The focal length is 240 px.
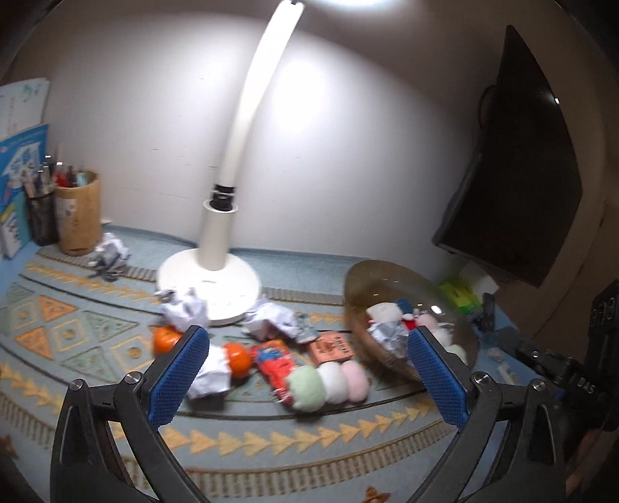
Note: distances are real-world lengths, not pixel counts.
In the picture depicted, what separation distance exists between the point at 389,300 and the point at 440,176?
0.951 feet

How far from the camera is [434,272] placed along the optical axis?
1.945 feet

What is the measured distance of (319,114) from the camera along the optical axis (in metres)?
0.33

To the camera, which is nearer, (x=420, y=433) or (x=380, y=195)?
(x=420, y=433)

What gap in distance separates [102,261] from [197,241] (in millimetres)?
184

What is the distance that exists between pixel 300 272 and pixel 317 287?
1.76 inches

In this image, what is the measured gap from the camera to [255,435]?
18.6 centimetres

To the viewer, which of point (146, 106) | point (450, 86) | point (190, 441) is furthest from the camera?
point (450, 86)

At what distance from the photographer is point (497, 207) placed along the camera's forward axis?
0.36 meters

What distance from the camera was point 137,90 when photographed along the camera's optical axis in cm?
22.8

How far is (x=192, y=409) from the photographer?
7.22 inches

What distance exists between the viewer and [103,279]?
255mm

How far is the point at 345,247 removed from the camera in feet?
1.58

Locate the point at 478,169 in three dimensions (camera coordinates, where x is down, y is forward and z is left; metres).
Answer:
(-0.155, 0.313, -0.300)

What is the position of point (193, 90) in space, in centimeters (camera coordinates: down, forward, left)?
(-25.1, 26.0, 17.0)

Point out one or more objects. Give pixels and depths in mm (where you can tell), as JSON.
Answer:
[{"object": "red packet", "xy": [273, 364], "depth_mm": 248}, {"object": "mat", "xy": [271, 437], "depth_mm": 189}, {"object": "lamp", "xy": [211, 279], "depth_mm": 332}, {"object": "dango plush", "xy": [327, 385], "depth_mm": 228}, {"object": "pen cups", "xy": [77, 217]}, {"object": "oranges", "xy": [238, 358], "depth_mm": 223}]

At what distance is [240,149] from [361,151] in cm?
21.3

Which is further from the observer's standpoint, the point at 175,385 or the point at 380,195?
the point at 380,195
